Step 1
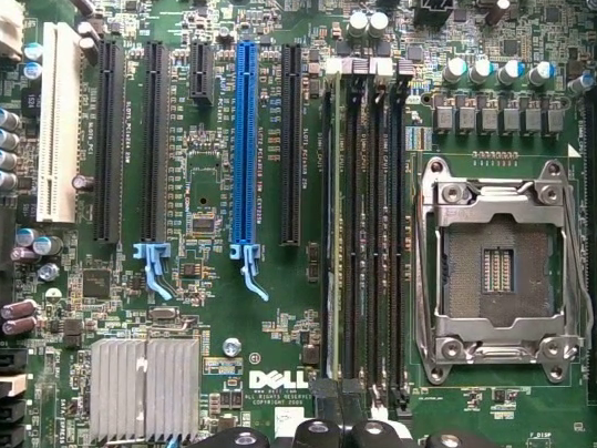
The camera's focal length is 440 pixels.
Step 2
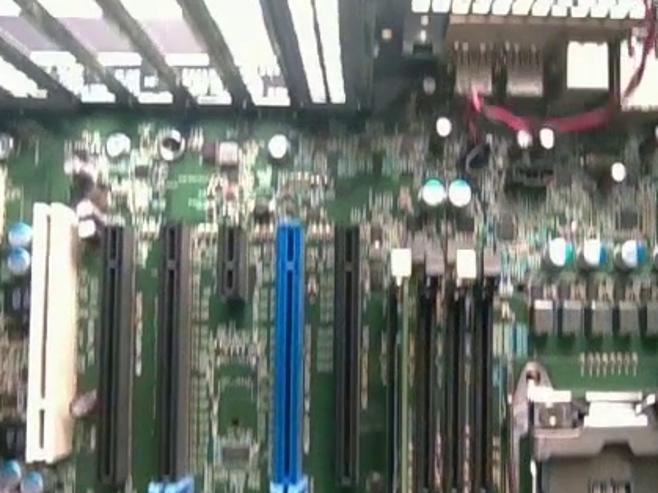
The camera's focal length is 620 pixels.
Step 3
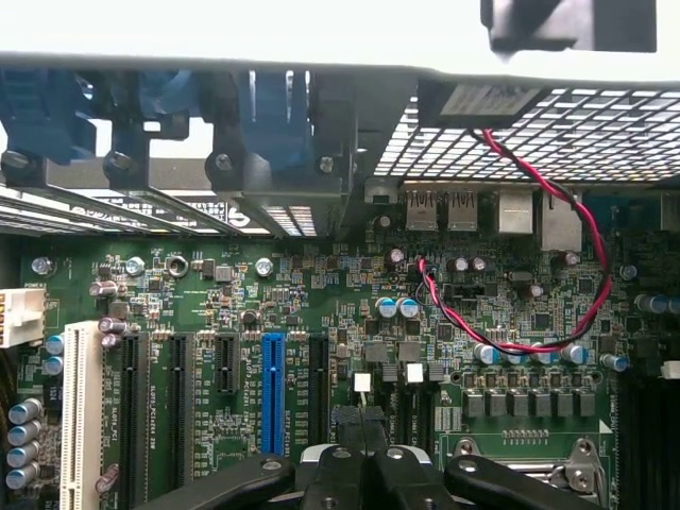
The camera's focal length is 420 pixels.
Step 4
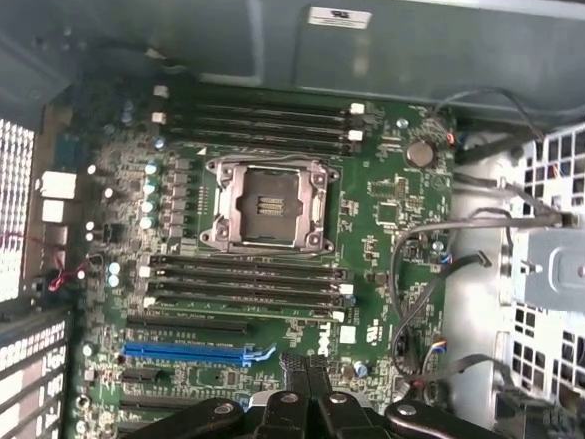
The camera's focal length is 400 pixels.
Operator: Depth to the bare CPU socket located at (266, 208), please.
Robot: approx. 31 cm
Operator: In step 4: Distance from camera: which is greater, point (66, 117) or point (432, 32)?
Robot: point (66, 117)
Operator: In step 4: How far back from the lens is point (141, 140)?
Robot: approx. 31 cm
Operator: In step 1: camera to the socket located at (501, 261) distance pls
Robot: approx. 20 cm
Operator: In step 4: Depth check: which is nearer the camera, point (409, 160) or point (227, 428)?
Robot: point (227, 428)
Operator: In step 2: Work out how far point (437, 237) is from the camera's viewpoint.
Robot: approx. 23 cm
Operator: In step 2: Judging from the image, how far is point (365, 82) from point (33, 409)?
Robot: approx. 16 cm
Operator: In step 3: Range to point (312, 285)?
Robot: approx. 19 cm
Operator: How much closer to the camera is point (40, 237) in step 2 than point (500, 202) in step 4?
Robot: 12 cm
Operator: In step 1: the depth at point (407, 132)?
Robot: approx. 20 cm
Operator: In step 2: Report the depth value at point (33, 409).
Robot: approx. 21 cm
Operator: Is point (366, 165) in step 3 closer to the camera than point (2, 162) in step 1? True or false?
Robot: true
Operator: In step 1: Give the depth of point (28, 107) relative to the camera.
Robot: approx. 20 cm
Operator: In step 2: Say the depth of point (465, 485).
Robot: approx. 21 cm
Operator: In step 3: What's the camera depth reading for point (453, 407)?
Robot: approx. 19 cm
